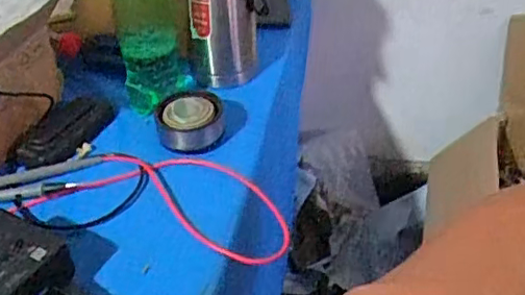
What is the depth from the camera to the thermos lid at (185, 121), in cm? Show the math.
Edges: (154, 120), (224, 120)
Physical span across the line of sight ≈ 7.0 cm
Span in pixels = 224 − 154 = 70 px
Focal length ≈ 620 px
Distance from the camera = focal length × physical span ÷ span in pixels = 620 × 7.0 ÷ 70 = 62.0 cm
